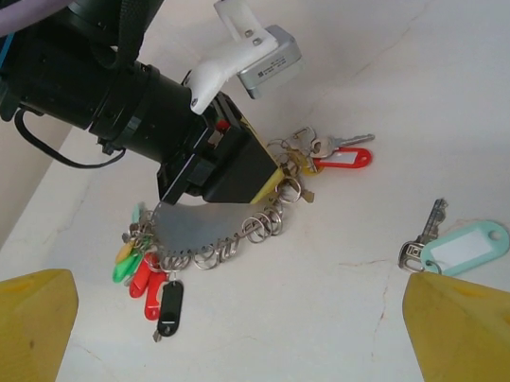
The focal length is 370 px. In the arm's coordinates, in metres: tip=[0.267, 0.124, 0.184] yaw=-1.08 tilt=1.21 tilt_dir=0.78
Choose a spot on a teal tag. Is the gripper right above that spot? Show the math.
Teal tag: pixel (464, 247)
Going straight down, the gripper lands at: (425, 367)
Gap right in the picture ≈ 0.040 m
Gap up in the picture ≈ 0.060 m
Picture right, in the arm's axes = (cos(yaw), sin(yaw)) = (cos(-1.08), sin(-1.08)) = (0.471, -0.882)
Picture up, in the arm's axes = (-sin(yaw), cos(yaw)) = (0.882, 0.471)
Move = gap right * picture right + gap up * picture up = 0.040 * (0.471, -0.882) + 0.060 * (0.882, 0.471) = (0.072, -0.007) m
New position = tip + move = (0.267, 0.124) + (0.072, -0.007) = (0.339, 0.117) m
Length of the move = sqrt(0.072^2 + (-0.007)^2) = 0.072 m
Lined up (within 0.02 m)? 0.072 >= 0.02, so no
